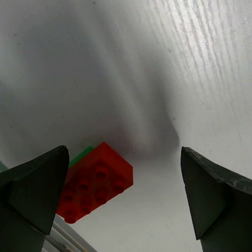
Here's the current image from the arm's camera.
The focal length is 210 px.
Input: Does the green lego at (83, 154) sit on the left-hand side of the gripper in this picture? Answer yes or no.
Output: yes
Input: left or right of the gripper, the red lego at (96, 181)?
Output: left
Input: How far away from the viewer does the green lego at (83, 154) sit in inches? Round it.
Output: about 6 inches
